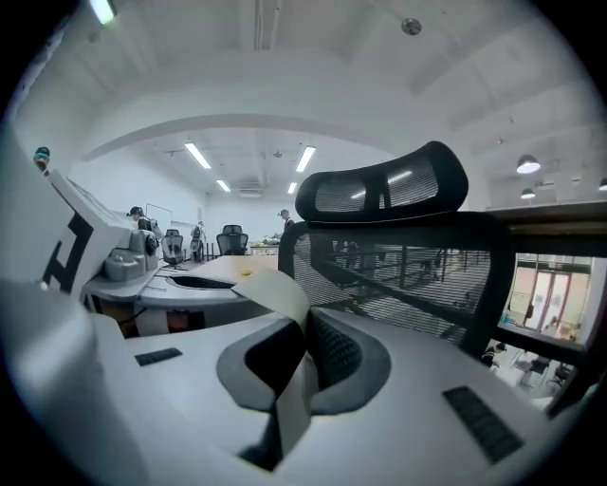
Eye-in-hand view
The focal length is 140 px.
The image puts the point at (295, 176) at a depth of 16.3 feet.
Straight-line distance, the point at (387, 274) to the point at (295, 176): 17.4 feet.
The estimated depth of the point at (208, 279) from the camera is 0.4 feet.
